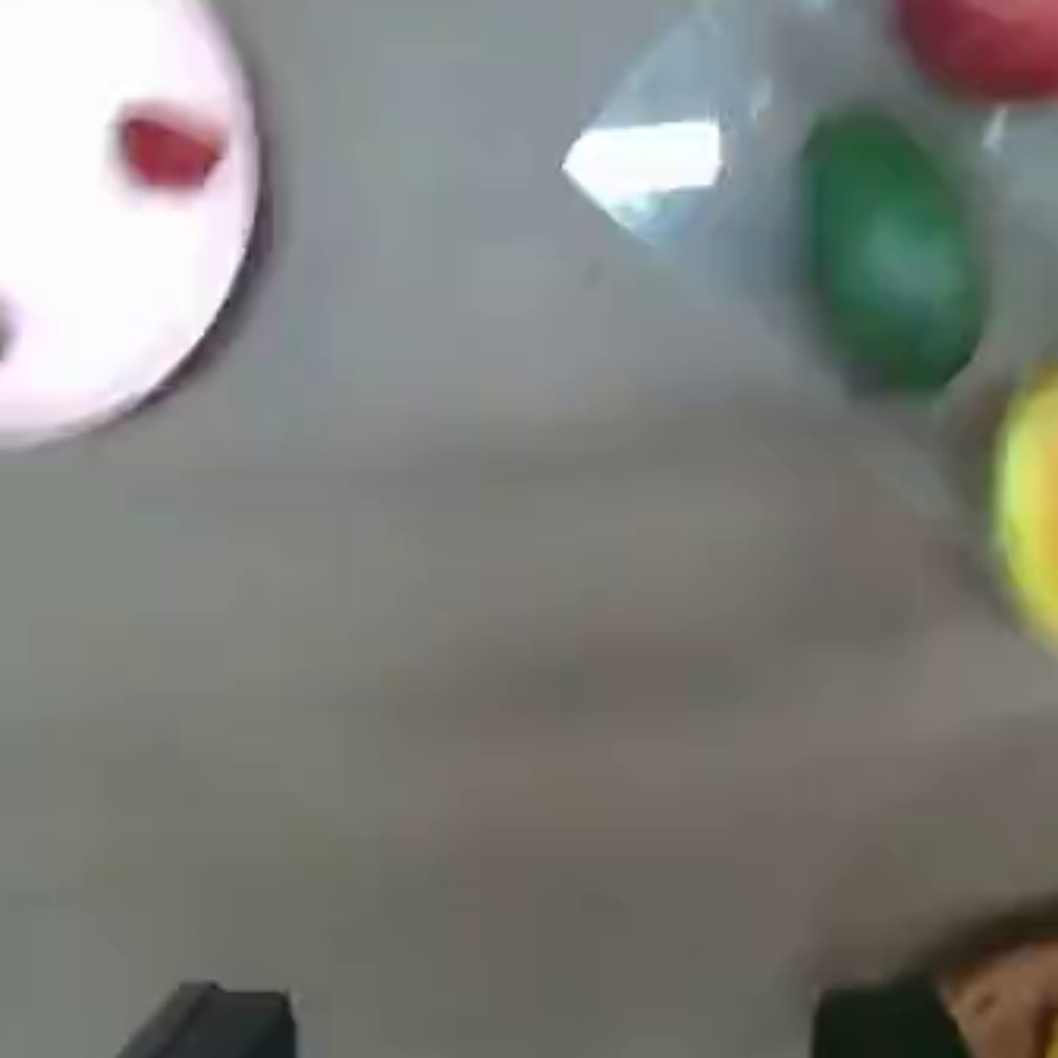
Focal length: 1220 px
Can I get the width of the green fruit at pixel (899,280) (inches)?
2.0
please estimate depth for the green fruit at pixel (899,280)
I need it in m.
0.401
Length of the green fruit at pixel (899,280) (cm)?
9.6
